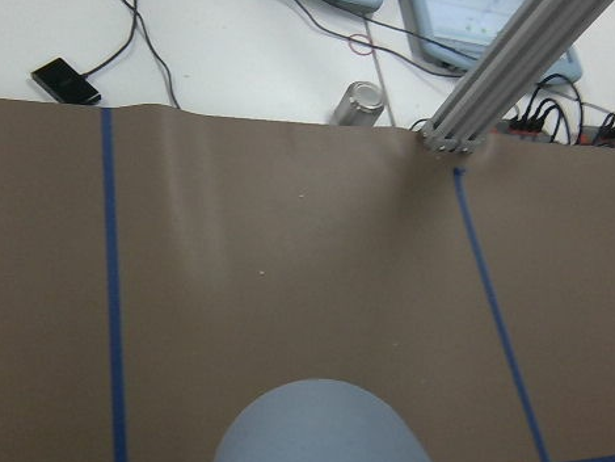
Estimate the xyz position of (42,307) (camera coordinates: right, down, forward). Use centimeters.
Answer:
(-22.7, 6.6, 51.3)

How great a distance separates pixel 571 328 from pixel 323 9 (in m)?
0.600

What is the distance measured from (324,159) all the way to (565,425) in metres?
0.406

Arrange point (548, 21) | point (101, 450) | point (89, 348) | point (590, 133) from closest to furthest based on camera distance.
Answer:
point (101, 450) < point (89, 348) < point (548, 21) < point (590, 133)

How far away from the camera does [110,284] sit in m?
0.546

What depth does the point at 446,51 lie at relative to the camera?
3.265ft

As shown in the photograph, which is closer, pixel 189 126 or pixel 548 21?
pixel 548 21

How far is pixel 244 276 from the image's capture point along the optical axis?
60.5 cm

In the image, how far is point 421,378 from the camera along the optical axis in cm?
63.3

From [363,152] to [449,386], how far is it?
0.292 metres

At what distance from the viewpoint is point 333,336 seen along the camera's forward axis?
2.014 feet

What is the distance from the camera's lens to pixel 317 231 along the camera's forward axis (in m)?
0.667

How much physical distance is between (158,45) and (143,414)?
514mm

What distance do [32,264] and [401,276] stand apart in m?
0.383

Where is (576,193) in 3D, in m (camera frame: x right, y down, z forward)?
(0.379, -0.052, 0.877)

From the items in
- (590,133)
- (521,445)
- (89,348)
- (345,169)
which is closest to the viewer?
(89,348)

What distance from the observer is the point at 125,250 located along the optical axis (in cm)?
56.7

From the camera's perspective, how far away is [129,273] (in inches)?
21.95

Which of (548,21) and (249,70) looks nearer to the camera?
(548,21)

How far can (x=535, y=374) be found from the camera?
69.6 centimetres

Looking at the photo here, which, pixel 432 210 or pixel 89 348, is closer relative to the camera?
pixel 89 348

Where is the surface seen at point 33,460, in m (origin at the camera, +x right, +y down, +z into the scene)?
(-0.212, 0.177, 0.457)

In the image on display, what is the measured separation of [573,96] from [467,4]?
243mm
